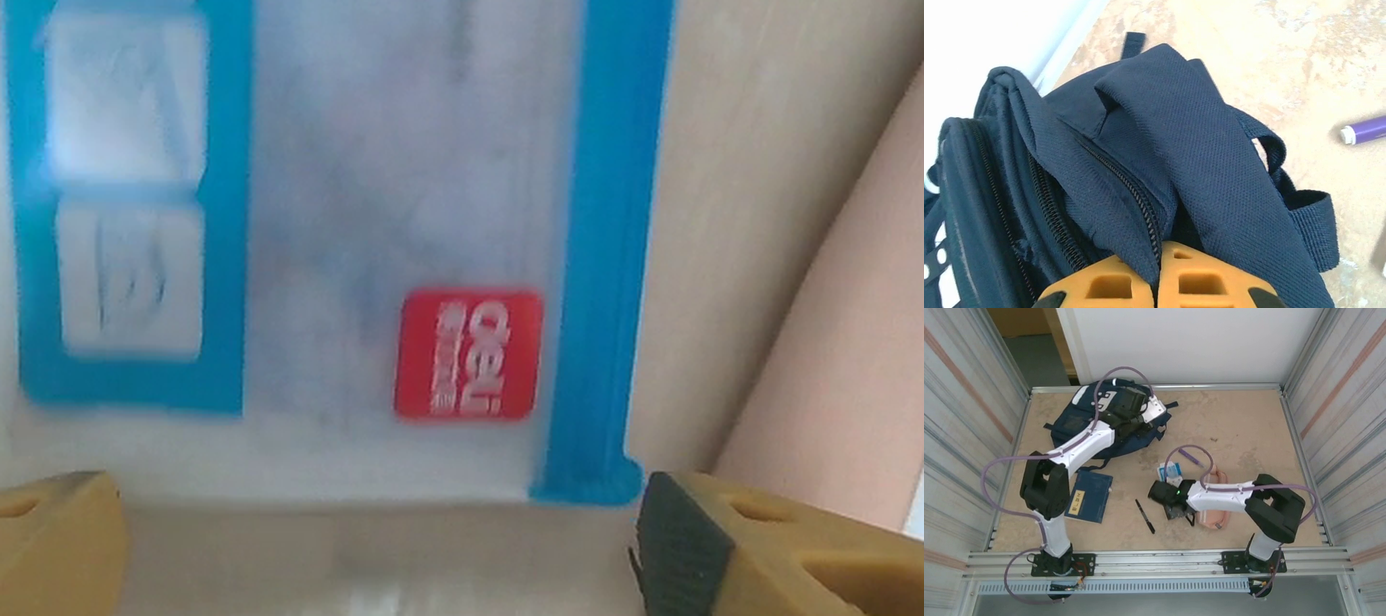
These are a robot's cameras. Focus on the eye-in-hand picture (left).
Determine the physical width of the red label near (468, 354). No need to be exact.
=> approximately 19 mm
